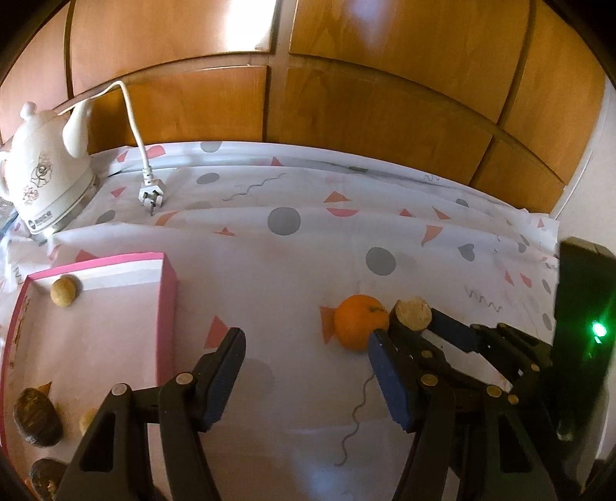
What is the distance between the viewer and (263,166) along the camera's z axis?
0.292m

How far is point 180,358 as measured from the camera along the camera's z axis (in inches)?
5.24

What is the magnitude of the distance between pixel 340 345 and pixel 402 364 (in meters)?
0.083

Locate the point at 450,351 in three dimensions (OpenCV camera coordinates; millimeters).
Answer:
(128, 74, 171)

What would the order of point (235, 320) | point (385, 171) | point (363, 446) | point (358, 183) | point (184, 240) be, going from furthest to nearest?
point (385, 171), point (358, 183), point (184, 240), point (235, 320), point (363, 446)

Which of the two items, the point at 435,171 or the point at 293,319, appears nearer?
the point at 293,319

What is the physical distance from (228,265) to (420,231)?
198mm

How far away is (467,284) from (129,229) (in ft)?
1.176

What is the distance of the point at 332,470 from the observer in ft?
0.342

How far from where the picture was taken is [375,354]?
105mm

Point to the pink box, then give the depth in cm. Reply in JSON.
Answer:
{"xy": [168, 308], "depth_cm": 13.8}

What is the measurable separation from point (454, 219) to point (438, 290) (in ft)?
0.469

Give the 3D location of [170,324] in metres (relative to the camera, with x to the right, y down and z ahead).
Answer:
(-0.091, 0.038, 0.137)

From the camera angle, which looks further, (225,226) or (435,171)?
(435,171)

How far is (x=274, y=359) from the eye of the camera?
148mm

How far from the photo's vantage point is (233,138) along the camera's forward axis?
30.1cm

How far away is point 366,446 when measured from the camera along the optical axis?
0.117m

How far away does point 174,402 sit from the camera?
2.36 inches
